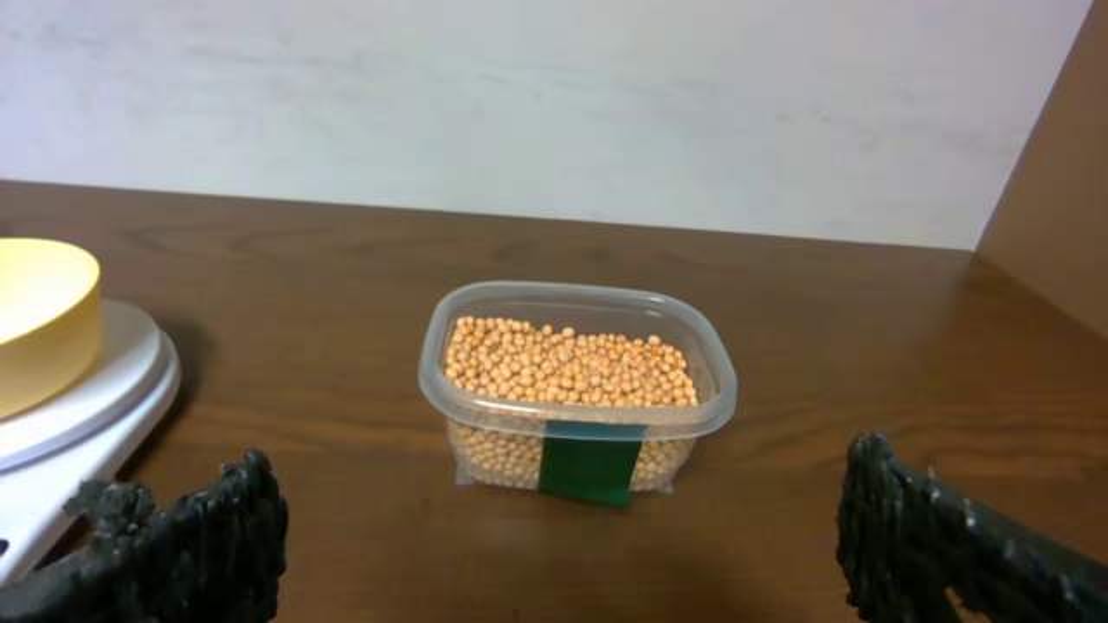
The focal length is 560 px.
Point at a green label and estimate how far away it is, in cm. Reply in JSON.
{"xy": [586, 468], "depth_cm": 27.9}
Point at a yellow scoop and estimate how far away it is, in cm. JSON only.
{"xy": [52, 329], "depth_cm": 25.7}
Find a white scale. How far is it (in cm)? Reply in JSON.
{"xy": [71, 440], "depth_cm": 26.6}
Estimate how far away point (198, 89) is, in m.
0.53
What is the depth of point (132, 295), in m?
0.43
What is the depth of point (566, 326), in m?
0.35
